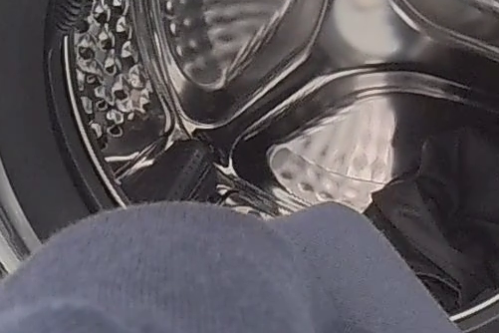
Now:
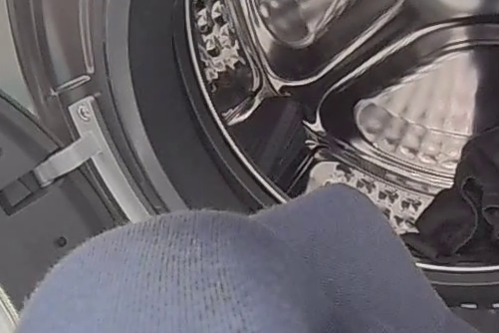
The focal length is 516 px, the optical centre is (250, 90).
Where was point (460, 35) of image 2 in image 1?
[374, 81]
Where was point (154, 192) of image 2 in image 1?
[23, 245]
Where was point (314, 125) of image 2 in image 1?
[227, 169]
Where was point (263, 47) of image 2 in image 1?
[175, 88]
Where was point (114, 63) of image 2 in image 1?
out of view
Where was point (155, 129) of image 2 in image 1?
[22, 181]
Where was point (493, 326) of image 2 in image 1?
out of view
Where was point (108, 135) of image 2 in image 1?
out of view
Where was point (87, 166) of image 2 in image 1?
out of view
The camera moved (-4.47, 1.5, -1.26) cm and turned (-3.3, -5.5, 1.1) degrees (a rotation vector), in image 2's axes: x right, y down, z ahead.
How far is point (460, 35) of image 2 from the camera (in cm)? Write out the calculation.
Same point in image 1: (374, 81)
Lens distortion: too large to triangulate
Depth: about 47.0 cm
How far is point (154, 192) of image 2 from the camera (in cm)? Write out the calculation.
Same point in image 1: (23, 245)
Lens distortion: too large to triangulate
Depth: about 31.7 cm
